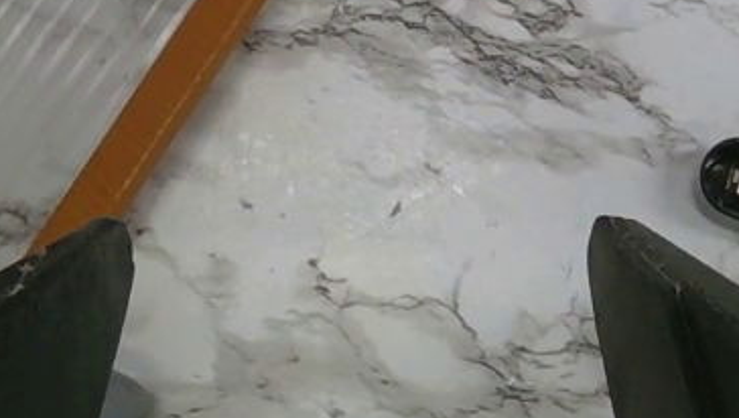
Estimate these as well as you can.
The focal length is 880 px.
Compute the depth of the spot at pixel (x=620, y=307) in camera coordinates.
About 13.2 cm.
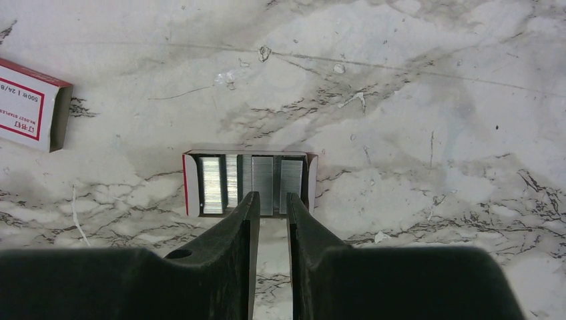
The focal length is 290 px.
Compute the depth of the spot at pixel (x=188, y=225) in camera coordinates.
About 18.4 cm.
